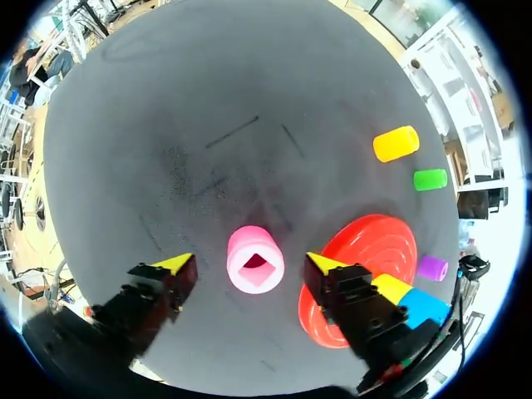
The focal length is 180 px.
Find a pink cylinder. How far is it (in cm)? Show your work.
Location: (252, 276)
Edges: (227, 260), (283, 260)
Size in pixels = 283 - 227 = 56 px
Real size ≈ 3.3 cm
Depth = focal length * real size / size in pixels = 180 * 3.3 / 56 = 10.6 cm
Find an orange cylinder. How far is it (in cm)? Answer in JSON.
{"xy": [394, 145], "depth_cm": 13.2}
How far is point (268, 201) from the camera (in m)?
0.15
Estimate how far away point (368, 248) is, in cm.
13.5
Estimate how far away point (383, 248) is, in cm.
13.6
